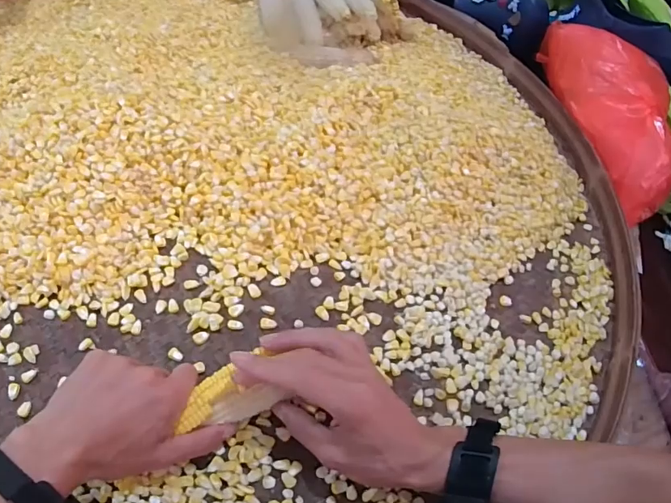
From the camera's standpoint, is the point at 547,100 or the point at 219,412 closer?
the point at 219,412

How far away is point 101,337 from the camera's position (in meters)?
0.40

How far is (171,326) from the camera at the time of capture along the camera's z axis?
427 mm

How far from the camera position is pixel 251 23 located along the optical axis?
757 mm

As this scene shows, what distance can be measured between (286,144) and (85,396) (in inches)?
13.86

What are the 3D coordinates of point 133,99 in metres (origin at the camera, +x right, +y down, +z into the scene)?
(-0.225, -0.179, 0.522)

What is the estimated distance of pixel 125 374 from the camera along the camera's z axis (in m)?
0.32

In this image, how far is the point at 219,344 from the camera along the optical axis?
427 millimetres

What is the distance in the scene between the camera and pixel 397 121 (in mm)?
633

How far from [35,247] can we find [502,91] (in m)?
0.71

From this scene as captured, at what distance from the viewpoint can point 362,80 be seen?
0.68 metres

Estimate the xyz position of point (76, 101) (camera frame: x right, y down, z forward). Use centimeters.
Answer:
(-28.4, -17.7, 49.3)

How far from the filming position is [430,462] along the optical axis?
0.34 m

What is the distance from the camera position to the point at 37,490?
245 millimetres

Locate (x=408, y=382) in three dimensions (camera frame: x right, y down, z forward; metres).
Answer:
(0.073, 0.121, 0.458)

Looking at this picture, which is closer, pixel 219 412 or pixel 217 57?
pixel 219 412

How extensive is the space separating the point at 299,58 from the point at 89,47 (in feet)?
1.01

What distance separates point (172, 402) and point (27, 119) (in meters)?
0.39

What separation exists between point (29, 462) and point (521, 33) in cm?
91.2

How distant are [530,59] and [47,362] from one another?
847mm
